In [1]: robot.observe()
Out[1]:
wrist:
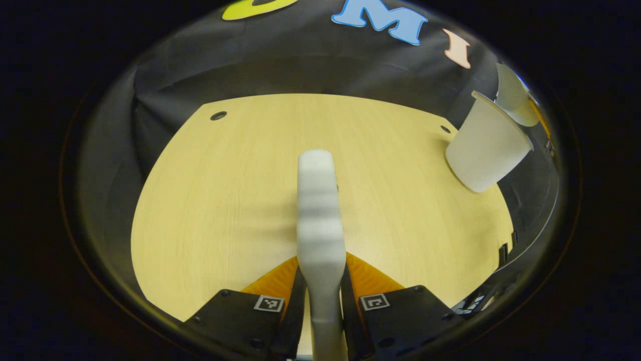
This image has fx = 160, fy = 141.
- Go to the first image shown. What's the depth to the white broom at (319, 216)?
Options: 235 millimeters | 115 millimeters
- 115 millimeters
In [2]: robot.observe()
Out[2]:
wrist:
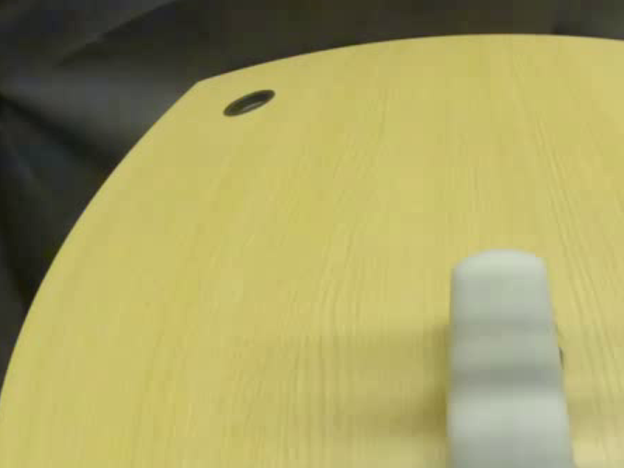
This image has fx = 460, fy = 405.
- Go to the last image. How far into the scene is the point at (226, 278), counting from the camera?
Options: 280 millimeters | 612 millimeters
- 280 millimeters
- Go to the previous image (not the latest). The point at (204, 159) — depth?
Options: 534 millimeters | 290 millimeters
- 290 millimeters
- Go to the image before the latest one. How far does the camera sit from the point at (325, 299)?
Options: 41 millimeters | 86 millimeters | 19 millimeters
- 86 millimeters
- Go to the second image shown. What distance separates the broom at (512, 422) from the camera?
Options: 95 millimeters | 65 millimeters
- 95 millimeters
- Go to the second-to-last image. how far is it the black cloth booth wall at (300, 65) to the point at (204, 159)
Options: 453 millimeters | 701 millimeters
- 453 millimeters
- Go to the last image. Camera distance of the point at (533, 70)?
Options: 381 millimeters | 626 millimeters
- 381 millimeters
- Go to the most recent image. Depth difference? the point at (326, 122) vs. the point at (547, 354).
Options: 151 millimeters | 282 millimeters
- 282 millimeters
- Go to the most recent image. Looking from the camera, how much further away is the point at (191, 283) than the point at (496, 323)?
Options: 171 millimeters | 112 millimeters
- 171 millimeters
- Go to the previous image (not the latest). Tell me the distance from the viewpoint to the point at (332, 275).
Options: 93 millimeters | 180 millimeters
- 93 millimeters
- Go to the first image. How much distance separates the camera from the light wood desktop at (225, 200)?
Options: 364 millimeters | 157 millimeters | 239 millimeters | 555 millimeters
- 239 millimeters
